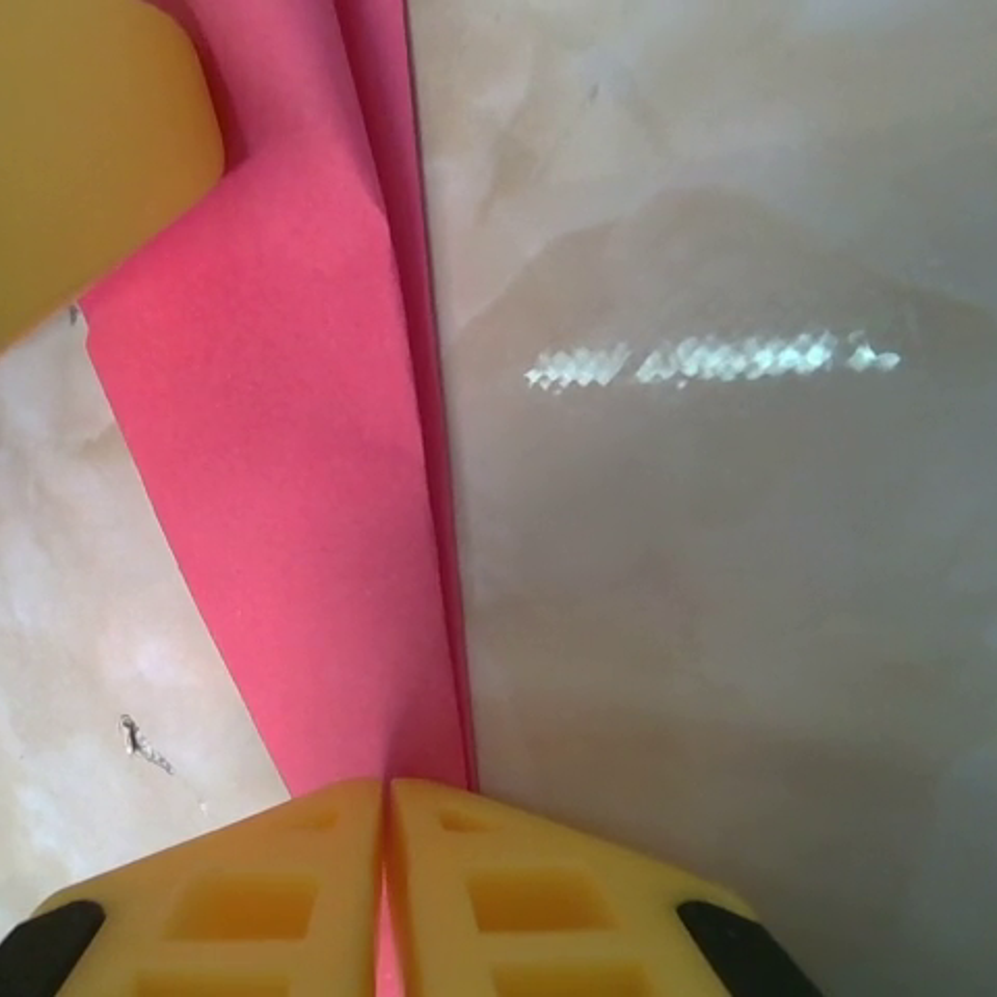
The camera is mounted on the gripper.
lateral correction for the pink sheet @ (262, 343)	Left
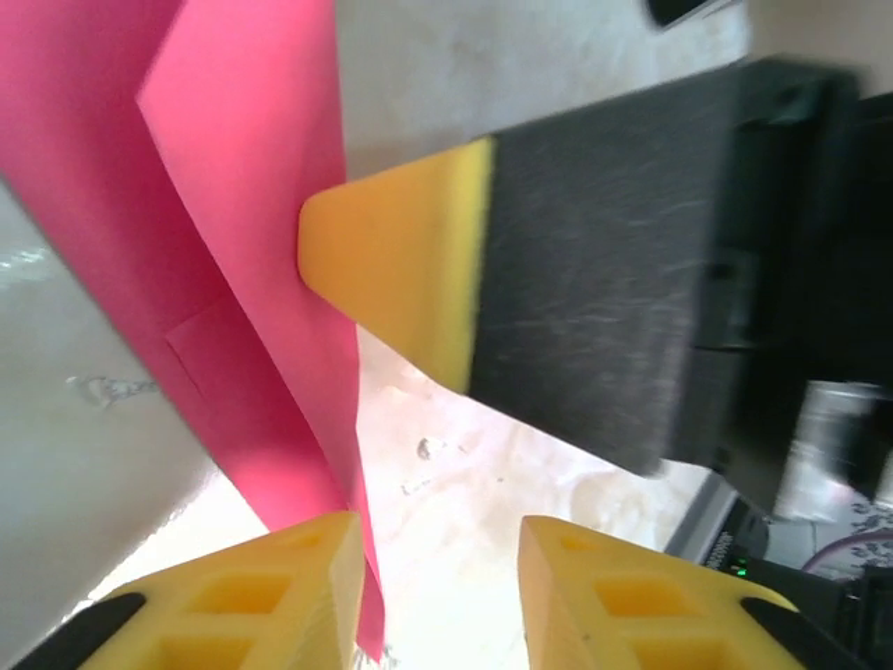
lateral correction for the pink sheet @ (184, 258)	Left
